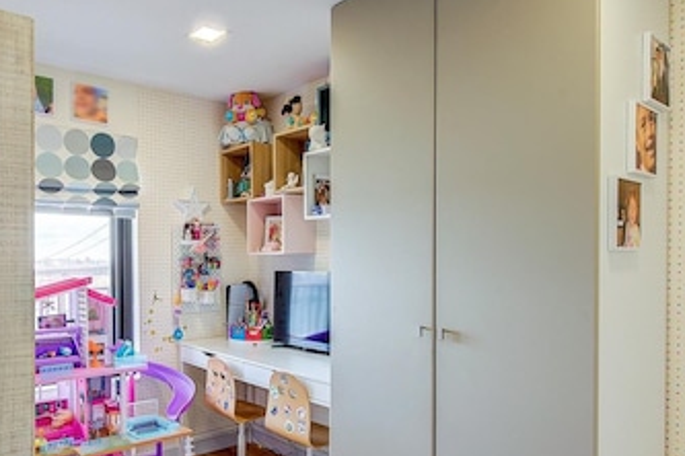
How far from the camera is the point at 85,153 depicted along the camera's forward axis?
2.97 m

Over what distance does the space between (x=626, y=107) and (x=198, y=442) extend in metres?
2.99

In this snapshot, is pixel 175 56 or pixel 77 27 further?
pixel 175 56

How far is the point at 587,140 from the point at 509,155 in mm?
227

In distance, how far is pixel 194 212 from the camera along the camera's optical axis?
3497mm

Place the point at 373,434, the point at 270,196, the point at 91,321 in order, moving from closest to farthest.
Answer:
1. the point at 373,434
2. the point at 91,321
3. the point at 270,196

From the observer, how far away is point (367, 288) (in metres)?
2.24

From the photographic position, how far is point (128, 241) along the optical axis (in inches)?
126

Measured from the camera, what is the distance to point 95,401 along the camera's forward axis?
8.41 ft

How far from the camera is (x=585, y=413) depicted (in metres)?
1.67

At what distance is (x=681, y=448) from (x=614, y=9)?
1487mm

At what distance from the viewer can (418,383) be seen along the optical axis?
2034 millimetres

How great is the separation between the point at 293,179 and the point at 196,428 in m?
1.80

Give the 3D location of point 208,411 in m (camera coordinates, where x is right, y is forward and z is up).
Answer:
(-0.94, 3.47, -1.28)

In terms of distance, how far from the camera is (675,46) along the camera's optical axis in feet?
7.18

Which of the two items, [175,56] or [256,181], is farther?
[256,181]

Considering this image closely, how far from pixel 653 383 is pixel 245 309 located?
2.37 meters

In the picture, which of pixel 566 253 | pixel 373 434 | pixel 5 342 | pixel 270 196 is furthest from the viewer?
pixel 270 196

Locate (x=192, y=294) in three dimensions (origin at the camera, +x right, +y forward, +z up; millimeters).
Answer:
(-1035, 3427, -455)

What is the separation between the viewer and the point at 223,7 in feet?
7.69

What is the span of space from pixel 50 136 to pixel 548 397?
2.75 meters

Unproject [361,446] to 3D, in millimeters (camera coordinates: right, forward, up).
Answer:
(58, 2217, -923)
